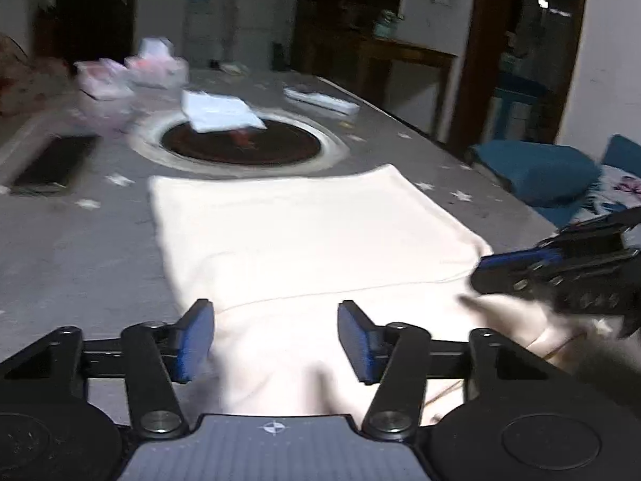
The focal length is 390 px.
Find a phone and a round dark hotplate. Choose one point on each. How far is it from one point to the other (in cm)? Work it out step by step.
Phone: pixel (54, 168), depth ≈ 39.4 cm
Round dark hotplate: pixel (280, 145), depth ≈ 55.8 cm
Gap across the image ≈ 26.2 cm
Depth gap = 55.8 - 39.4 = 16.4 cm
Distance = sqrt(gap across the image^2 + depth gap^2) = sqrt(26.2^2 + 16.4^2) = 30.9 cm
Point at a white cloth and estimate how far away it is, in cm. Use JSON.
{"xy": [274, 252], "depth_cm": 30.3}
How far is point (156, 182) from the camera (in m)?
0.365
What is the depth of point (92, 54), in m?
4.102
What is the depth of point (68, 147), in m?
0.451
